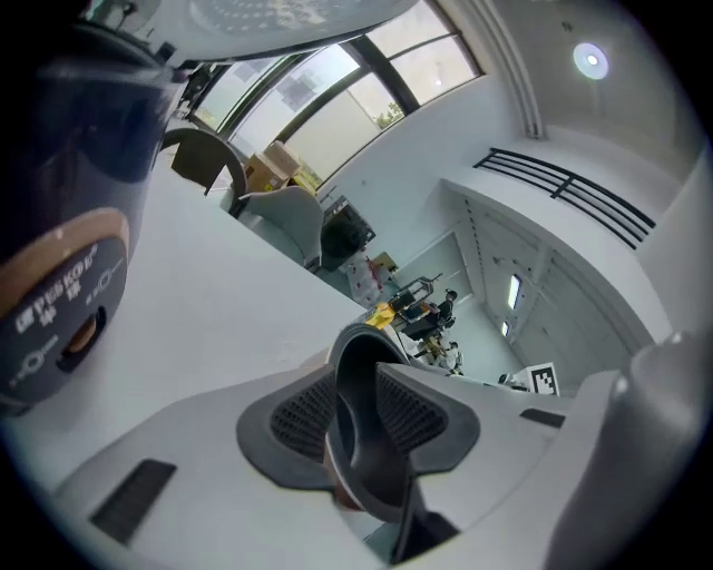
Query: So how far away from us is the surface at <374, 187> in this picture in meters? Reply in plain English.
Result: Maybe 2.74 meters.
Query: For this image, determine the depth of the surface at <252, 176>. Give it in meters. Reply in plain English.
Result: 1.71 meters or so.
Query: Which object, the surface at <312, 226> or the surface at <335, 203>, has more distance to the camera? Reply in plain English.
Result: The more distant is the surface at <335, 203>.
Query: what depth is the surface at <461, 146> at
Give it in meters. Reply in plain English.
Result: 2.37 meters.
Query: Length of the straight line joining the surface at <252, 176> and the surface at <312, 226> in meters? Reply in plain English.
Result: Just about 1.58 meters.
